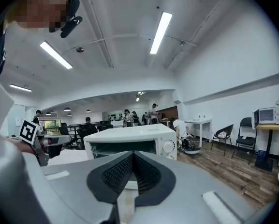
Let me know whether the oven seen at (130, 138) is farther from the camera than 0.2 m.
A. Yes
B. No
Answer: A
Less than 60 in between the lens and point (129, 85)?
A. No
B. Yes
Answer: A
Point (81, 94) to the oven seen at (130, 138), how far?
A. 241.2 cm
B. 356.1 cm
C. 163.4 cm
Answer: B
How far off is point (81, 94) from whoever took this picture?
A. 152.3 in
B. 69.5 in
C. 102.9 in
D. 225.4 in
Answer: C
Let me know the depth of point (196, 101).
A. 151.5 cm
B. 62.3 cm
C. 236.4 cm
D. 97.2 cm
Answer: C
